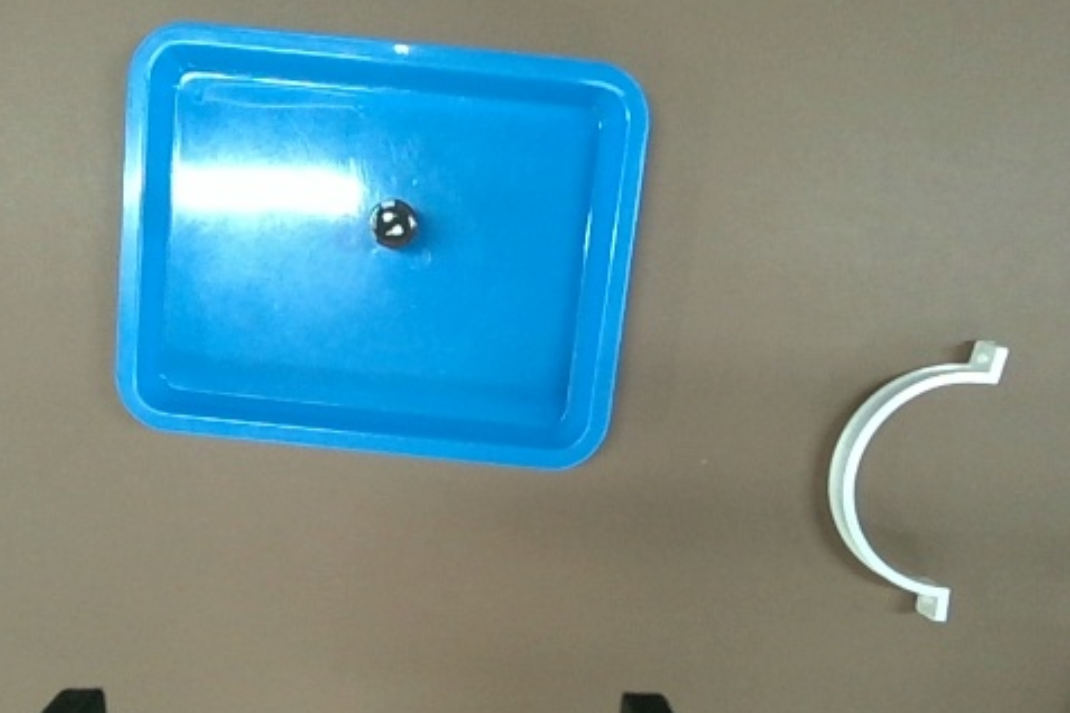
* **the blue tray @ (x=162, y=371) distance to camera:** 61 centimeters
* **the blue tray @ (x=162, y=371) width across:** 33 centimeters
